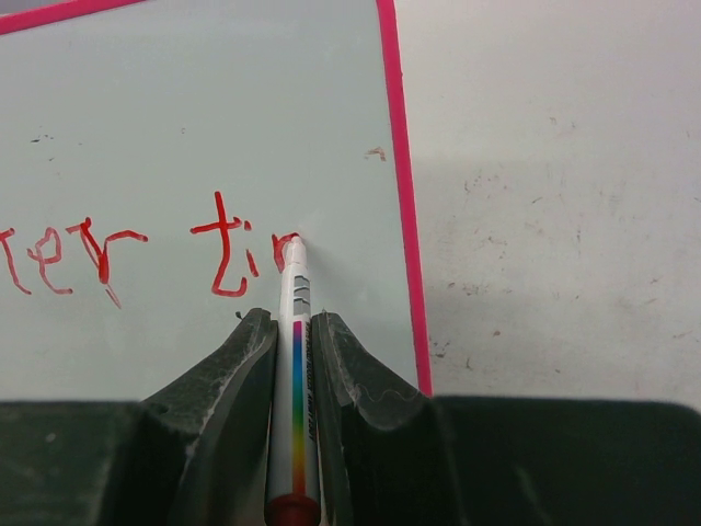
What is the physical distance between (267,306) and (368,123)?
88 millimetres

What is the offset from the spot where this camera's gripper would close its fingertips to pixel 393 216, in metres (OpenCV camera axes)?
(0.034, -0.036, 0.039)

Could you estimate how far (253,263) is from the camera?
0.199 m

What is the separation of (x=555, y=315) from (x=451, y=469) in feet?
1.073

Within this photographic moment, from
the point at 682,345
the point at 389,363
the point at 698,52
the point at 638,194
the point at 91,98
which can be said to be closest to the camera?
the point at 91,98

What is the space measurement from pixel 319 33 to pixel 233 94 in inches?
1.51

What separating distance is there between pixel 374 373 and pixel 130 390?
18.3cm

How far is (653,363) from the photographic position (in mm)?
309

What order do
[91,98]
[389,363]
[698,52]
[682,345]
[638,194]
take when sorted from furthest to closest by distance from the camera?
[698,52] → [638,194] → [682,345] → [389,363] → [91,98]

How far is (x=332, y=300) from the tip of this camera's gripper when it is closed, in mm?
55

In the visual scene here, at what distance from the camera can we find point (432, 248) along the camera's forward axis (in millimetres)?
364

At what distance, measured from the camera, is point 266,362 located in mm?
102

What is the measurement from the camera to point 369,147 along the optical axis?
0.588 ft

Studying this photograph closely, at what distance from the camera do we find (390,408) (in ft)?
0.243

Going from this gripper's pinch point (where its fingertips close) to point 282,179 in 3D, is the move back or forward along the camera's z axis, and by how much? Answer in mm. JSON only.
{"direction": "forward", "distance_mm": 37}

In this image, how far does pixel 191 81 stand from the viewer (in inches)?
6.87

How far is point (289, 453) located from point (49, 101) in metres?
0.172

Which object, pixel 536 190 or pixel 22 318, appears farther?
pixel 536 190

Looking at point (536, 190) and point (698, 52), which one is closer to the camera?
point (536, 190)

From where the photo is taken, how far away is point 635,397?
0.301m

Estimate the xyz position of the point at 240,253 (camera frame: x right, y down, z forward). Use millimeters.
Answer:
(-47, -4, 198)

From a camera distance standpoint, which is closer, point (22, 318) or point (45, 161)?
point (45, 161)

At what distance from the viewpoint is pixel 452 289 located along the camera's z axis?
0.346 metres

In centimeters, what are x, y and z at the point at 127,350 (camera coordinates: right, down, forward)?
(-10.8, 4.2, 22.0)

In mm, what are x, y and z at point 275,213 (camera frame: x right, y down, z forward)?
(-31, -20, 191)

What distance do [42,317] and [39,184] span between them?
67 mm

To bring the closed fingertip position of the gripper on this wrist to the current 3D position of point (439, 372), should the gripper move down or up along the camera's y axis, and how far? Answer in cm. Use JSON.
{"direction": "down", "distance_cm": 5.4}
